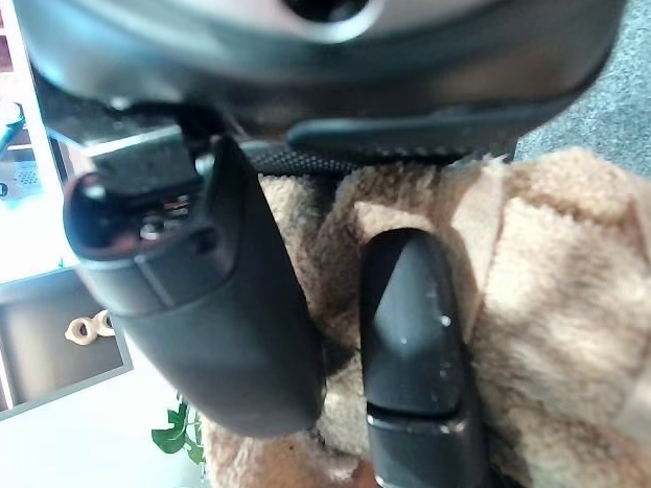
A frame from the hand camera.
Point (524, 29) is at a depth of 46 millimetres.
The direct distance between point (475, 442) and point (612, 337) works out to 38 millimetres.
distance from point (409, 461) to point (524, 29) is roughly 86 millimetres
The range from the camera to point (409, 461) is 73 millimetres.
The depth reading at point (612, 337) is 68 millimetres.
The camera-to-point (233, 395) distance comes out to 75 millimetres.
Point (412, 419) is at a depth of 71 millimetres.
